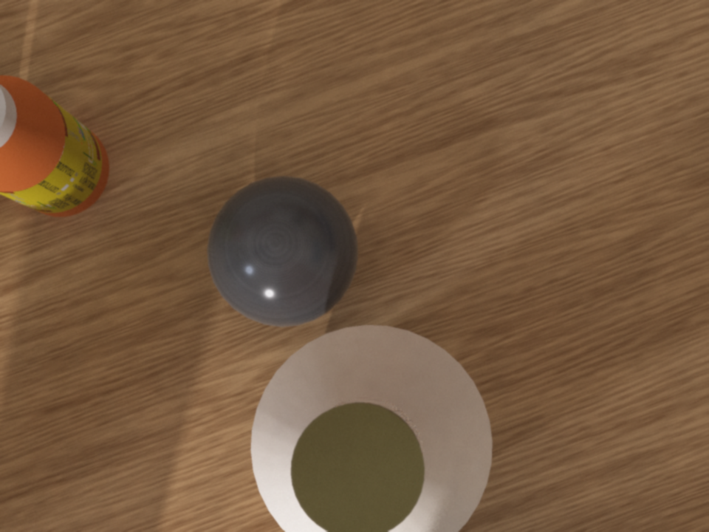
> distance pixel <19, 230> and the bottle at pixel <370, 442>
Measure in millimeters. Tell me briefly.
The distance separating pixel <19, 230> and the bottle at pixel <370, 442> is roughly 358 millimetres.
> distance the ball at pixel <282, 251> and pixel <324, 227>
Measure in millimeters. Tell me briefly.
The distance separating the ball at pixel <282, 251> and pixel <324, 227> is roughly 22 millimetres.
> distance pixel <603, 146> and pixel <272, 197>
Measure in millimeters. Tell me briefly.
The distance separating pixel <603, 146> and pixel <272, 197> is roughly 164 millimetres.
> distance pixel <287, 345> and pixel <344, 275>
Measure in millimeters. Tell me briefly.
The distance separating pixel <287, 345> and pixel <344, 275> is roughly 62 millimetres.
